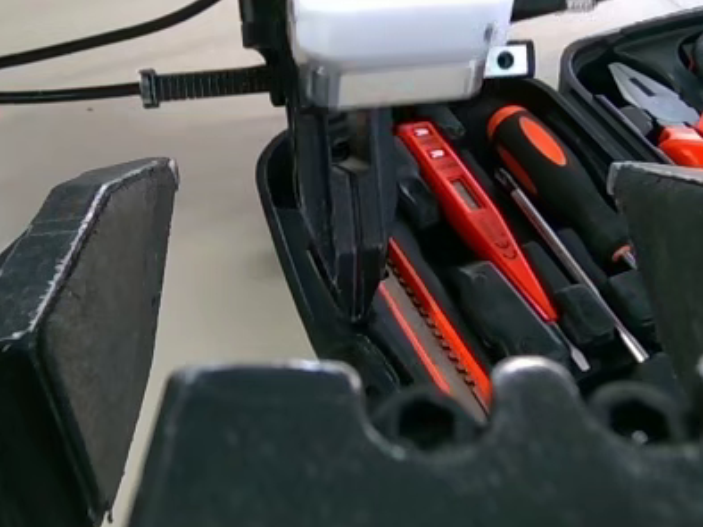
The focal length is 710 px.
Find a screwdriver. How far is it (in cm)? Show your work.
Pixel: (532, 154)
Opposite edges: (543, 208), (585, 170)
Apparent size = sqrt((585 - 543)**2 + (208 - 170)**2) = 57 px
Real size ~ 2.2 cm
Depth = focal length * real size / apparent size = 710 * 2.2 / 57 = 27.4 cm
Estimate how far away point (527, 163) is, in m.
0.282
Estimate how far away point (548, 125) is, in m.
0.300
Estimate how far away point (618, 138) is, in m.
0.285
